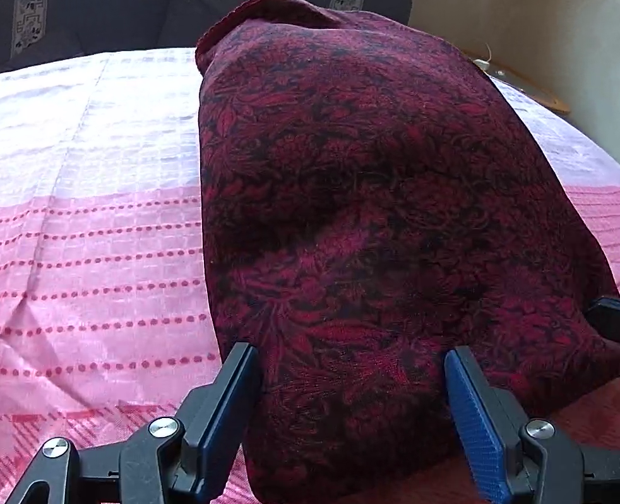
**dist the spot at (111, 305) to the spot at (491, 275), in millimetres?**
165

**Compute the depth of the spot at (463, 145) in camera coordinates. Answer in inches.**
6.5

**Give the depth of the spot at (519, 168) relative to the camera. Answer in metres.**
0.175

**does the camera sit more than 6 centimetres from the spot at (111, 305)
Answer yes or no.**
Yes

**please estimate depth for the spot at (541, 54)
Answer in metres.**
1.345

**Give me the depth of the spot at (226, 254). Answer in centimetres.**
14.7

